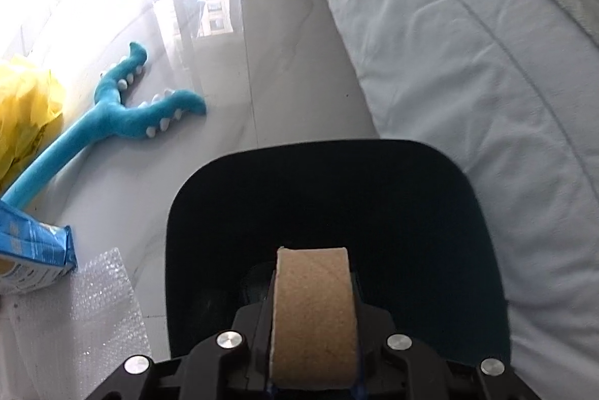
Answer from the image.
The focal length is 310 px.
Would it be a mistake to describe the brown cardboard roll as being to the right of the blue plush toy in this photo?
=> no
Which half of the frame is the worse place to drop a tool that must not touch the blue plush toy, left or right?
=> left
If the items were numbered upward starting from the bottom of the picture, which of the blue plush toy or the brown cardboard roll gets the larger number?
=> the blue plush toy
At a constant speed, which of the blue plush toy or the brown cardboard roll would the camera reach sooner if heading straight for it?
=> the brown cardboard roll
